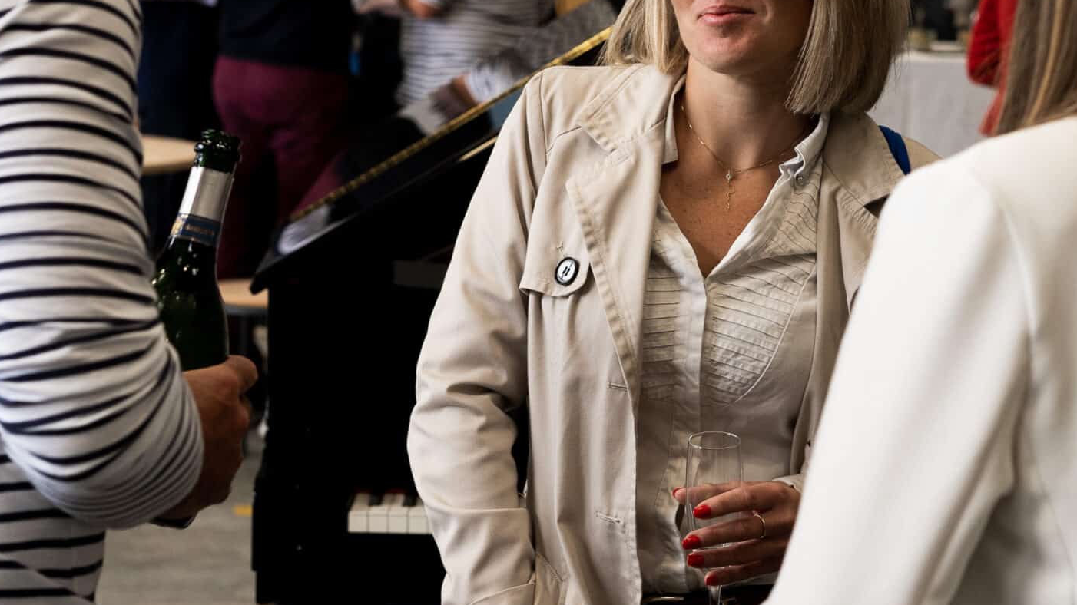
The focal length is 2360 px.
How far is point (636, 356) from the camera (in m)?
2.147
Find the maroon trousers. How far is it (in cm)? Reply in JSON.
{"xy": [274, 147], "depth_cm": 487.4}
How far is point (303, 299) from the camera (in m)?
2.589
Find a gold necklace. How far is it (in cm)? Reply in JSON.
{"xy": [724, 164], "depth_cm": 229.4}
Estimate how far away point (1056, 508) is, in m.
1.515
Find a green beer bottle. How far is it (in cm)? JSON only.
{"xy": [196, 258], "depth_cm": 191.7}
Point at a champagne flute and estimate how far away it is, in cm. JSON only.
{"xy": [700, 487], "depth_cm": 208.1}
